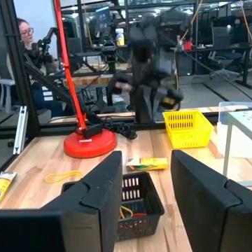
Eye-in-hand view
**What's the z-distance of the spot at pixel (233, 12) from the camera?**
3928 mm.

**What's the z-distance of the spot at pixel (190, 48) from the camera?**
3794 mm.

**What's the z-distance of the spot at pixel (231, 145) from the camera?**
591 mm.

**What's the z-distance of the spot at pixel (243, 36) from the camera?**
3995 mm.

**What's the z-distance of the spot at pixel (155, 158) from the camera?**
569 mm.

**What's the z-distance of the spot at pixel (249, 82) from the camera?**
4228 mm.

